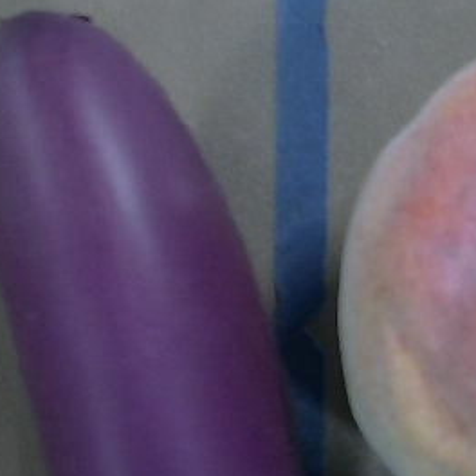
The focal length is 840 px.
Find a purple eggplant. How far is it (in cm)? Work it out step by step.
Location: (139, 325)
Edge pixels: (33, 405), (277, 358)
Size in the image = sqrt((277 - 33)^2 + (405 - 358)^2) = 248 px
True size ≈ 4.4 cm
Depth = focal length * true size / size in the image = 840 * 4.4 / 248 = 14.9 cm
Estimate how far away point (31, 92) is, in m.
0.14
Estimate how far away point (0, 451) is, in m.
0.19
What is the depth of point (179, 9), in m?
0.19
